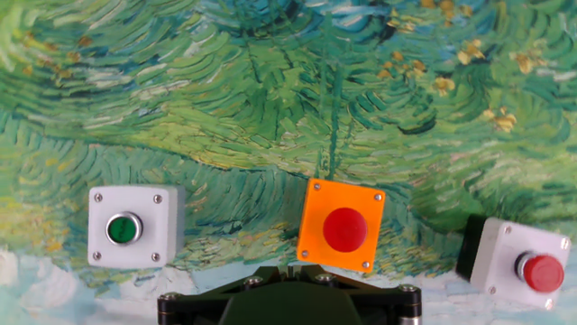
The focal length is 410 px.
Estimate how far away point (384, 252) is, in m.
0.45
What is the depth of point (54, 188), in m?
0.44
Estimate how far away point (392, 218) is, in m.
0.45
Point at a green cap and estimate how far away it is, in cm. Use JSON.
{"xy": [124, 229], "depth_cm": 36.0}
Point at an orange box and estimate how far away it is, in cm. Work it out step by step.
Position in the image: (343, 227)
Opposite edges: (333, 266), (347, 185)
Size in pixels = √((347 - 333)² + (266 - 185)²) = 82 px
Actual size ≈ 7.7 cm
Depth = focal length × actual size / size in pixels = 410 × 7.7 / 82 = 38.5 cm
